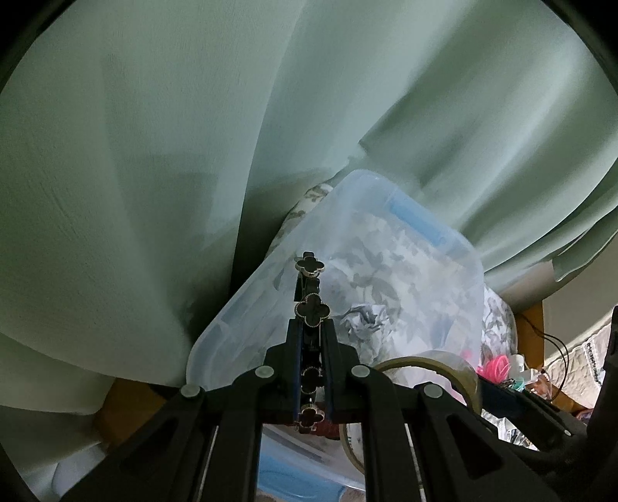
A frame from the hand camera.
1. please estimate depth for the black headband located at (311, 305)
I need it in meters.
Approximately 0.116 meters
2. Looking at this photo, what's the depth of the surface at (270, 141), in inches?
Approximately 12.4 inches
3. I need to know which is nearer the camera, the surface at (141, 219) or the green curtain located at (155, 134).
The green curtain located at (155, 134)
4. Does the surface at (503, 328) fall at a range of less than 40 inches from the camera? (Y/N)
Y
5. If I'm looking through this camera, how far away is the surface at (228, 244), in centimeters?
Approximately 34.3 centimeters
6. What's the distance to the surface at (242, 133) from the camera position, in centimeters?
Approximately 19.5 centimeters
